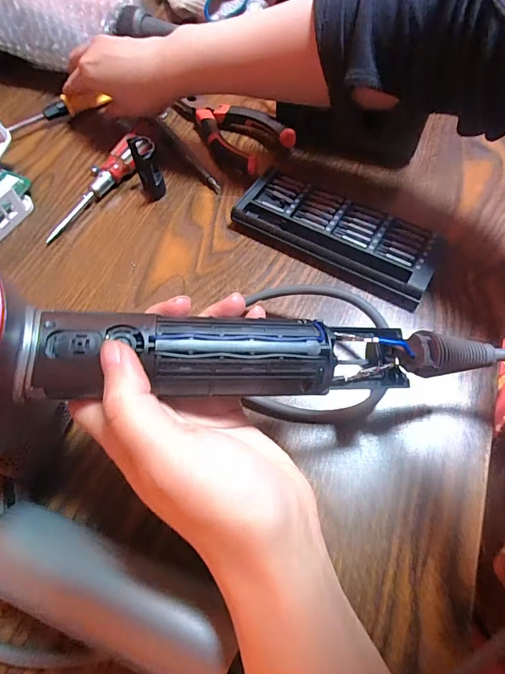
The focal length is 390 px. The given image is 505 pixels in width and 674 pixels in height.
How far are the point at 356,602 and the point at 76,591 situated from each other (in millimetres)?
129

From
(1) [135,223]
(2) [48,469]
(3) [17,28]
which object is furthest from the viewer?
(3) [17,28]

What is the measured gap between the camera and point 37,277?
28.9cm

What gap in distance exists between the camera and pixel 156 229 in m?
0.313

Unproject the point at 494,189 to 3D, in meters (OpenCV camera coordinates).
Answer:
(0.205, -0.126, 0.324)

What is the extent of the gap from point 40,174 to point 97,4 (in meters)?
0.172

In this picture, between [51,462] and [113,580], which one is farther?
[51,462]

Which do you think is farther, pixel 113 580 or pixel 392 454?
pixel 392 454

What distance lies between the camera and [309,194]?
12.18 inches

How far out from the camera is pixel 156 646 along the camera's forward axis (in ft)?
0.518

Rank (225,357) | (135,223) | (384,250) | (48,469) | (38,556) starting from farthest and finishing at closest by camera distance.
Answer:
(135,223)
(384,250)
(48,469)
(38,556)
(225,357)

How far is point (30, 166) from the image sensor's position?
1.158 feet

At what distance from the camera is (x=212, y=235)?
0.311 m

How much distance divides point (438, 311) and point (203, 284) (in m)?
0.167

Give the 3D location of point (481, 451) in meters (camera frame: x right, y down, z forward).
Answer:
(0.132, 0.065, 0.228)

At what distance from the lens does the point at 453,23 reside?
0.207 metres

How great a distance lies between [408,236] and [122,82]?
26.0 centimetres

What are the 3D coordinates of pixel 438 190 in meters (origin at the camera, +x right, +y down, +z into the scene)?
(0.159, -0.127, 0.328)

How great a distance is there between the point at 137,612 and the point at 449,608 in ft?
0.479

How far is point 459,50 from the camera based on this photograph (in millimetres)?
217

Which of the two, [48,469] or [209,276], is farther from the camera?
[209,276]

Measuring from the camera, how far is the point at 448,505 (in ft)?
0.709

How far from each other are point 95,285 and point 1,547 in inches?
6.80
